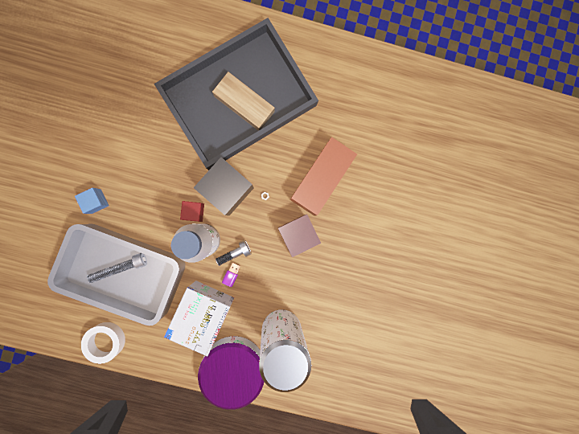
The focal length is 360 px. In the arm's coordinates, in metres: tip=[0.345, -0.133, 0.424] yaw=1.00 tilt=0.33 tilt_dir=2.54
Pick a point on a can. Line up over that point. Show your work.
Can: pixel (284, 352)
Where the gripper would land: (270, 262)
Error right in the image ≈ 0.014 m
Error up in the image ≈ -0.074 m
Image right, in the arm's axes = (cos(yaw), sin(yaw)) = (cos(1.00), sin(1.00)) = (0.540, 0.841)
Image up, in the arm's axes = (-sin(yaw), cos(yaw)) = (-0.841, 0.540)
Move = error right × image right + error up × image up = 0.014 × (0.540, 0.841) + (-0.074) × (-0.841, 0.540) = (0.070, -0.028) m
Target = tip + move = (0.345, -0.133) + (0.070, -0.028) = (0.415, -0.161) m
Distance to move = √(0.070² + (-0.028)²) = 0.075 m
Already lined up (within 0.02 m)? 0.075 ≥ 0.02, so no
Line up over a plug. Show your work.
Plug: pixel (231, 275)
Where the gripper would land: (270, 262)
Error right in the image ≈ -0.053 m
Error up in the image ≈ -0.016 m
Image right, in the arm's axes = (cos(yaw), sin(yaw)) = (cos(1.00), sin(1.00)) = (0.540, 0.841)
Image up, in the arm's axes = (-sin(yaw), cos(yaw)) = (-0.841, 0.540)
Move = error right × image right + error up × image up = -0.053 × (0.540, 0.841) + (-0.016) × (-0.841, 0.540) = (-0.015, -0.053) m
Target = tip + move = (0.345, -0.133) + (-0.015, -0.053) = (0.330, -0.186) m
Distance to move = √((-0.015)² + (-0.053)²) = 0.055 m
Already lined up (within 0.02 m)? 0.055 ≥ 0.02, so no
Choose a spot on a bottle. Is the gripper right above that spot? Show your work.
Bottle: pixel (195, 242)
Where the gripper would land: (270, 262)
Error right in the image ≈ -0.080 m
Error up in the image ≈ 0.033 m
Image right, in the arm's axes = (cos(yaw), sin(yaw)) = (cos(1.00), sin(1.00)) = (0.540, 0.841)
Image up, in the arm's axes = (-sin(yaw), cos(yaw)) = (-0.841, 0.540)
Move = error right × image right + error up × image up = -0.080 × (0.540, 0.841) + 0.033 × (-0.841, 0.540) = (-0.071, -0.049) m
Target = tip + move = (0.345, -0.133) + (-0.071, -0.049) = (0.274, -0.182) m
Distance to move = √((-0.071)² + (-0.049)²) = 0.086 m
Lined up (within 0.02 m)? 0.086 ≥ 0.02, so no
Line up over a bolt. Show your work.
Bolt: pixel (235, 253)
Where the gripper would land: (270, 262)
Error right in the image ≈ -0.047 m
Error up in the image ≈ 0.014 m
Image right, in the arm's axes = (cos(yaw), sin(yaw)) = (cos(1.00), sin(1.00)) = (0.540, 0.841)
Image up, in the arm's axes = (-sin(yaw), cos(yaw)) = (-0.841, 0.540)
Move = error right × image right + error up × image up = -0.047 × (0.540, 0.841) + 0.014 × (-0.841, 0.540) = (-0.037, -0.032) m
Target = tip + move = (0.345, -0.133) + (-0.037, -0.032) = (0.308, -0.165) m
Distance to move = √((-0.037)² + (-0.032)²) = 0.049 m
Already lined up (within 0.02 m)? 0.049 ≥ 0.02, so no
